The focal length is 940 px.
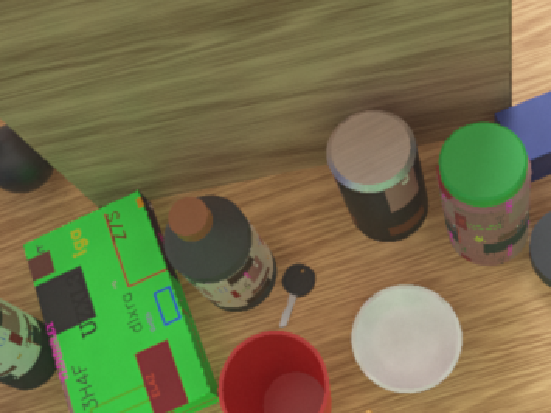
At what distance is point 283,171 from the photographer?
0.829 metres

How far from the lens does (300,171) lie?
82.9cm

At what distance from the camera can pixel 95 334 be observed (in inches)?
30.69

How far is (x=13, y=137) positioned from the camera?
0.831 metres

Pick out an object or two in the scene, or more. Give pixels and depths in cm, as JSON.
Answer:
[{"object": "bottle", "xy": [219, 252], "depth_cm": 69.5}, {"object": "cube", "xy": [542, 134], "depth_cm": 74.0}, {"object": "ball", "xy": [14, 162], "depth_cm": 82.8}]

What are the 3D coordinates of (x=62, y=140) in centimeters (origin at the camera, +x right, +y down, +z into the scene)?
(-16.6, -5.1, 72.7)

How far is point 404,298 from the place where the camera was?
29.83 inches

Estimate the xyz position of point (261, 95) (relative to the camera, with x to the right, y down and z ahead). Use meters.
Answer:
(-0.010, -0.083, 0.699)

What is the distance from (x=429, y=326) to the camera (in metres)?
0.752

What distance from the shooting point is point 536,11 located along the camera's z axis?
0.833 m

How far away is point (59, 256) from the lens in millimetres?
813
